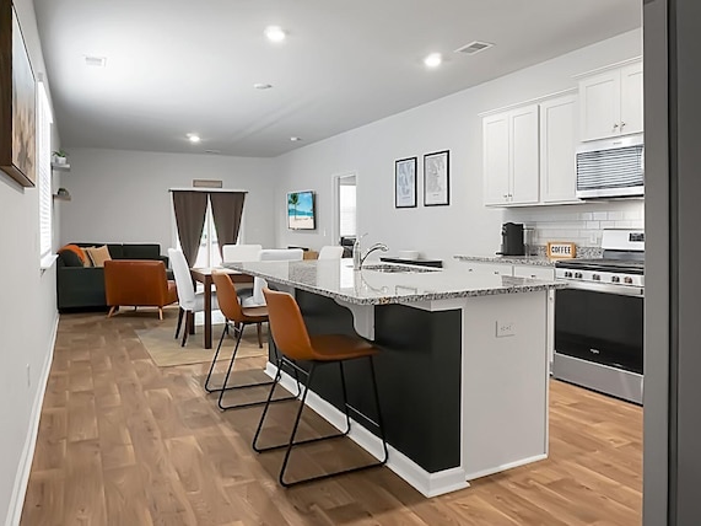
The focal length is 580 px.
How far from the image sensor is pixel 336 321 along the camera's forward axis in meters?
3.79

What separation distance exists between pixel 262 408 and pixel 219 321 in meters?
3.86

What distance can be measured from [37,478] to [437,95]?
17.0 feet

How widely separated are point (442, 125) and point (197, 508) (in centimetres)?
506

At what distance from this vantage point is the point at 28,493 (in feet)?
8.66

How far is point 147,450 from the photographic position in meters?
3.17

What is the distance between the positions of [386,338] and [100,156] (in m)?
9.08

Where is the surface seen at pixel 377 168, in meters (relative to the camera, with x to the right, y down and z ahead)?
(0.37, -1.28, 7.92)

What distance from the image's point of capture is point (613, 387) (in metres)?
4.09

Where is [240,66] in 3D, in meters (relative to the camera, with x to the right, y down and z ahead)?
(-0.99, -1.76, 5.27)

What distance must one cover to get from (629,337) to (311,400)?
221 cm

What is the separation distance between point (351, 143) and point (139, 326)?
3922 mm

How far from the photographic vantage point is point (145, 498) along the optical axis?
2.60 m

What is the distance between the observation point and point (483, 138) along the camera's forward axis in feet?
18.9

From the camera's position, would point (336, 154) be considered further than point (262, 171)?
No

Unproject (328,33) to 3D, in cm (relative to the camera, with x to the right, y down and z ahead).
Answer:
(-17, -172, 439)

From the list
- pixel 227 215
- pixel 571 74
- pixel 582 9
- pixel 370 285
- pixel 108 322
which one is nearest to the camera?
pixel 370 285

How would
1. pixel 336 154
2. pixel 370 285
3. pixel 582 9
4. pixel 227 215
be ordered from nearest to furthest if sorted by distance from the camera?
pixel 370 285 → pixel 582 9 → pixel 336 154 → pixel 227 215

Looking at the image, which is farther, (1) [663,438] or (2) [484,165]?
(2) [484,165]

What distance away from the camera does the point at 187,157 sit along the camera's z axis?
36.5 feet

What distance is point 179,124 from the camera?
806 centimetres

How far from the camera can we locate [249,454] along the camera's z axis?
3099 mm

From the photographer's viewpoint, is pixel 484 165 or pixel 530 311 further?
pixel 484 165
